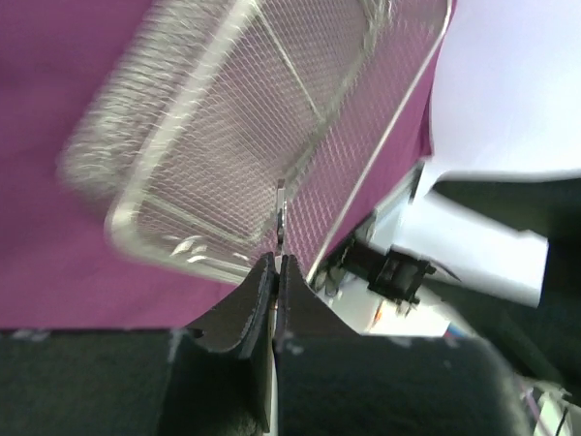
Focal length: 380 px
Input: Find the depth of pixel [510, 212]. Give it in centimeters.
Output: 17.5 centimeters
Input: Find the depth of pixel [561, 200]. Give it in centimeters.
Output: 15.3 centimeters
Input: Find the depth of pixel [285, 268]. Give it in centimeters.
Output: 12.3 centimeters
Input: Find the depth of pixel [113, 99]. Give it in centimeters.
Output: 21.4 centimeters
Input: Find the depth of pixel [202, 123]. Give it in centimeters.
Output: 27.4 centimeters
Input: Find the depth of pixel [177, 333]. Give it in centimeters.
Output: 3.5 centimeters
